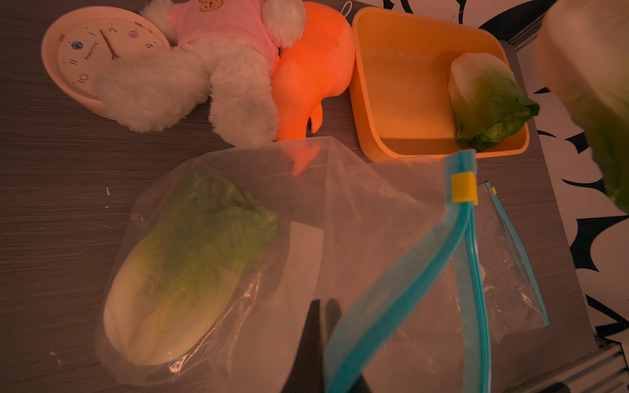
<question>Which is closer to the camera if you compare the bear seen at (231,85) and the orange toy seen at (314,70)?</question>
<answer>The bear</answer>
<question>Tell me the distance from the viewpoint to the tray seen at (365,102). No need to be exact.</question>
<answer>31 cm</answer>
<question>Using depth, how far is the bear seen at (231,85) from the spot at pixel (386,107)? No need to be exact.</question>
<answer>29 cm</answer>
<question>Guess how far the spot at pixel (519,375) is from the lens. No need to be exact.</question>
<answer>39 cm</answer>
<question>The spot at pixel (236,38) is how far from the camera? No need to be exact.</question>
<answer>25 cm</answer>
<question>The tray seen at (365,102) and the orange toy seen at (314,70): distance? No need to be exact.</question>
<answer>8 cm</answer>
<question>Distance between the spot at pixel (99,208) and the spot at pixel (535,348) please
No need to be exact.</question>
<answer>73 cm</answer>
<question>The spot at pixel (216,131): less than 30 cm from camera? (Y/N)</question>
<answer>Y</answer>
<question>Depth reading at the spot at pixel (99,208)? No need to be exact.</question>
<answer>25 cm</answer>
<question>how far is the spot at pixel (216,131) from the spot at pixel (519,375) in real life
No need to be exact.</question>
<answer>61 cm</answer>
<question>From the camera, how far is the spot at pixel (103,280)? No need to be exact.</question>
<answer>24 cm</answer>
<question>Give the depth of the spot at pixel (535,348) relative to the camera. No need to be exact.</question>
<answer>41 cm</answer>
